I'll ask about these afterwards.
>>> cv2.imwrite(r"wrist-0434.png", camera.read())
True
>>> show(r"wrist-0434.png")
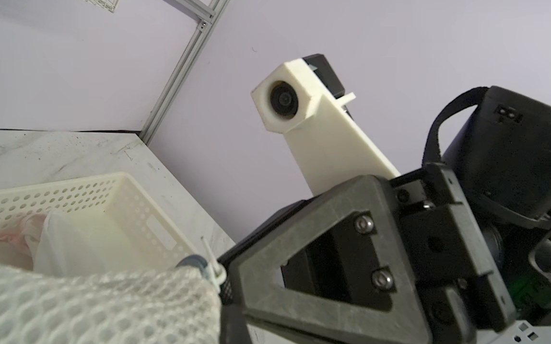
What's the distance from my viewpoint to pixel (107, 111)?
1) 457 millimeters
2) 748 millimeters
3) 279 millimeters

2

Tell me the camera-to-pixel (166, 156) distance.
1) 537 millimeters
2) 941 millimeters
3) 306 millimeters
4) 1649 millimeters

2

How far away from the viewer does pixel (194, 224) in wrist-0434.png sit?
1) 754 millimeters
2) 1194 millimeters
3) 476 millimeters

1

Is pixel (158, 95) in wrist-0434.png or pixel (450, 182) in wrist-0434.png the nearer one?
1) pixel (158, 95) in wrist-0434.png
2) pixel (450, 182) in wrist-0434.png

2

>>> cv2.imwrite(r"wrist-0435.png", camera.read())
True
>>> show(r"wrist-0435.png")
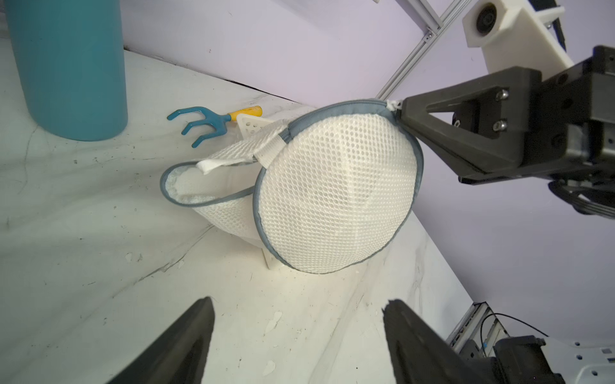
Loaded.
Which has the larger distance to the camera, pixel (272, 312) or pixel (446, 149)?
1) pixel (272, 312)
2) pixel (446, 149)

1

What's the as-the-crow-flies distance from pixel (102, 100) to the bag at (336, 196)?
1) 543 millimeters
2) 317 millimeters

2

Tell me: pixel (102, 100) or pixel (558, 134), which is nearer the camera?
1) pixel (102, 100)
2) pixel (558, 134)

2

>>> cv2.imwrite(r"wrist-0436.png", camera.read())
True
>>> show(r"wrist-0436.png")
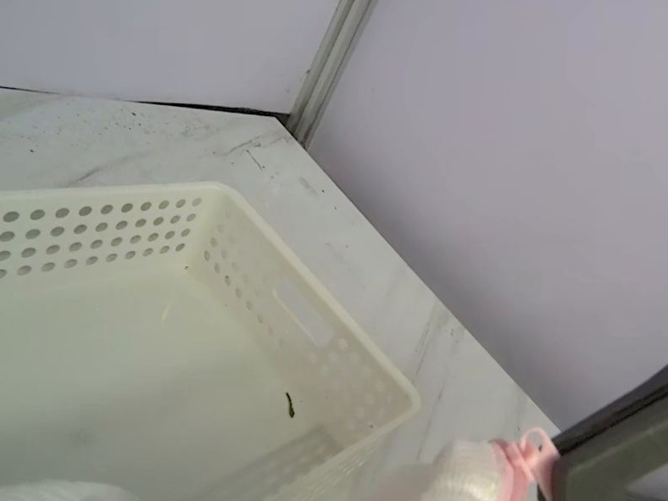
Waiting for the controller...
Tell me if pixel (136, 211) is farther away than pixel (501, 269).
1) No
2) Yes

1

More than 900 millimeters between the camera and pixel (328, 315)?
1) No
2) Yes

1

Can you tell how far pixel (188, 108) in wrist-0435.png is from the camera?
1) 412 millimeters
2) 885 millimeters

1

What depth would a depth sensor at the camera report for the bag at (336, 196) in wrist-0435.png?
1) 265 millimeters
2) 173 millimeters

2

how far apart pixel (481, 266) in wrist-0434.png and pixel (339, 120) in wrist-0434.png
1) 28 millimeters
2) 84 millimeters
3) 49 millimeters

2

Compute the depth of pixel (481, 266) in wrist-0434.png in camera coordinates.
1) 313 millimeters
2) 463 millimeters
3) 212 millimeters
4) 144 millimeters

4

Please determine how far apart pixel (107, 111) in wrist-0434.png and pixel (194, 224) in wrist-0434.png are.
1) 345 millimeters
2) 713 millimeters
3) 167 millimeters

1

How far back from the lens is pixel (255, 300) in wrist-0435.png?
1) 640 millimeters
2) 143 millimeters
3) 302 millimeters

3

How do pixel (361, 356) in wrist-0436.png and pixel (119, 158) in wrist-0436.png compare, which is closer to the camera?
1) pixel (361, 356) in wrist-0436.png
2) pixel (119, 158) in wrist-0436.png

1

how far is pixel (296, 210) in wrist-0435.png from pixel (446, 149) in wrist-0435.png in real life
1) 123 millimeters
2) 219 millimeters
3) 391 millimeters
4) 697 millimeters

1

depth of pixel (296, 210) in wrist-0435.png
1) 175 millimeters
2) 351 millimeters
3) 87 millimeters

1

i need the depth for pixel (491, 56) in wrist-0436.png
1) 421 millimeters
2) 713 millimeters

2

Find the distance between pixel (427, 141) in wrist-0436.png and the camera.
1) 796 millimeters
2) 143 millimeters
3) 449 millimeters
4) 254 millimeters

1

